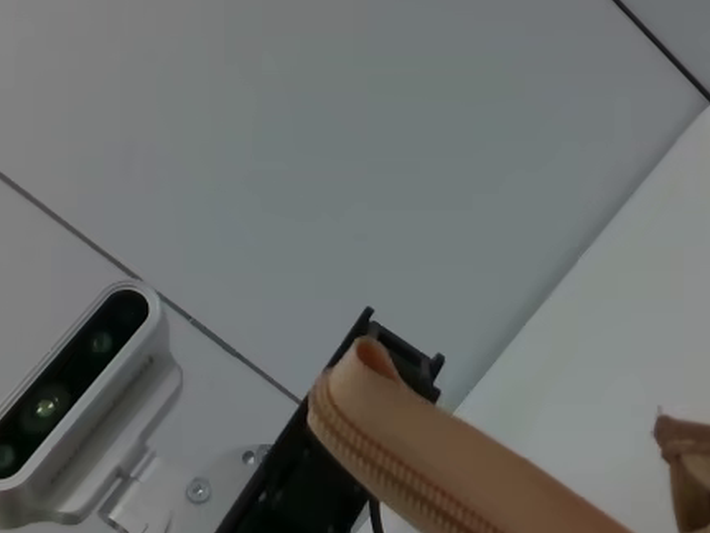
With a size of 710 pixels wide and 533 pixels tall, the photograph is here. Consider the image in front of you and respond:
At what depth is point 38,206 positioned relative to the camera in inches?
27.89

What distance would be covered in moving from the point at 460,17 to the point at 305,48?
0.395 ft

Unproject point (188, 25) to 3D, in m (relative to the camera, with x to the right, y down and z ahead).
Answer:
(-0.118, -0.171, 0.704)

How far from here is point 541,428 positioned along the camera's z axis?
0.672 metres

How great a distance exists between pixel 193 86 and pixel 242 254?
0.128 metres

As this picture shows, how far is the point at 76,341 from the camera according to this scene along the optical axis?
1.094 ft

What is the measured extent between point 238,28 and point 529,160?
24.6 cm

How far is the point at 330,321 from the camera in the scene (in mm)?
770

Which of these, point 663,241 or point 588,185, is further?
point 588,185

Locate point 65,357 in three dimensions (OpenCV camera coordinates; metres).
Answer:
(-0.094, 0.030, 0.330)

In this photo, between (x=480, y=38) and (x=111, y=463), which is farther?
(x=480, y=38)

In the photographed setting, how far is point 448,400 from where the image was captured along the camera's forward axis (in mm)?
801

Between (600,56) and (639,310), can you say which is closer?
(639,310)

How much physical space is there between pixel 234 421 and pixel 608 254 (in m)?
0.311

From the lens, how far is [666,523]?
527mm

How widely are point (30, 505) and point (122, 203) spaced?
422 millimetres

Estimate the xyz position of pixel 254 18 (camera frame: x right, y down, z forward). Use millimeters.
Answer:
(-72, -178, 712)

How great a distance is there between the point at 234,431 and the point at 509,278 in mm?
245

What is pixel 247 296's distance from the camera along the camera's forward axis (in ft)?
2.469

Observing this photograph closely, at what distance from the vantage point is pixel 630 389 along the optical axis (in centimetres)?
62.4

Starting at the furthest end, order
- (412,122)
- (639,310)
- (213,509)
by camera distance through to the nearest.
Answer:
1. (412,122)
2. (639,310)
3. (213,509)

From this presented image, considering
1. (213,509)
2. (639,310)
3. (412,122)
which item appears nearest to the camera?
(213,509)

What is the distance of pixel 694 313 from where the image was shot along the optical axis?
0.615 m
